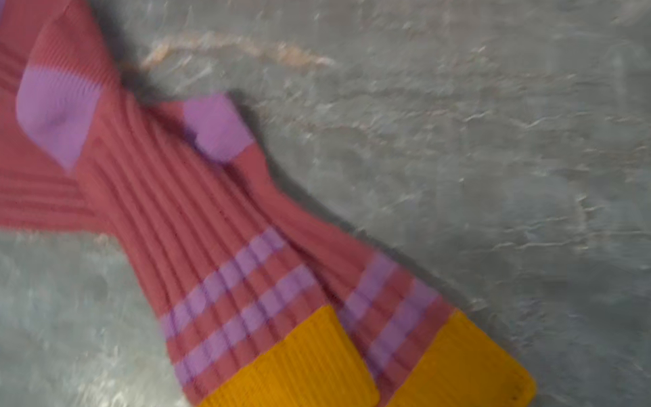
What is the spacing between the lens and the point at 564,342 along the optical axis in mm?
193

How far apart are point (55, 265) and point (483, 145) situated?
21.9 cm

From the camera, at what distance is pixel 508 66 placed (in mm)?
218

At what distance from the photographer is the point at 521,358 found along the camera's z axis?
19.4 cm

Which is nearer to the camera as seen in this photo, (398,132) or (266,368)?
(266,368)

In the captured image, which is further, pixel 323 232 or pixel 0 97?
pixel 0 97

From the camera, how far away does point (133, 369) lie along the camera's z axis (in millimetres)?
214

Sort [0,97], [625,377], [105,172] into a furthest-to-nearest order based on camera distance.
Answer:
[0,97] → [105,172] → [625,377]

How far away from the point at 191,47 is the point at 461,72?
0.142 metres

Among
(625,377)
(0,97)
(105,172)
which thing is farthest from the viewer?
(0,97)

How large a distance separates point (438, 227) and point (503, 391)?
0.066 meters

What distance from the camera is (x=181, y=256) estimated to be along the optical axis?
20.8 centimetres

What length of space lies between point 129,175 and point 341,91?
11.0cm

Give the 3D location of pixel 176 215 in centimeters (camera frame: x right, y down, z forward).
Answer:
(-7.0, 0.5, 21.0)

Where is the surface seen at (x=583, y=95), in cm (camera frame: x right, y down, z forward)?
(11.8, -4.7, 21.1)

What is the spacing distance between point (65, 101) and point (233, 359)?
0.144 m

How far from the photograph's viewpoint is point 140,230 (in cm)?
21.3

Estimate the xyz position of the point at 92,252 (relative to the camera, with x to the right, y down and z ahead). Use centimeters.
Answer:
(-11.9, 2.2, 22.9)

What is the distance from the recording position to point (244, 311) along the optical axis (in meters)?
0.197

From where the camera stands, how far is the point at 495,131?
0.698ft

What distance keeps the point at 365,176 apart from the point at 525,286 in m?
0.082

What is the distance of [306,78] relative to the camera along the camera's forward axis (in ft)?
0.755

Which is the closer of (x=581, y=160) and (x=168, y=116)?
(x=581, y=160)
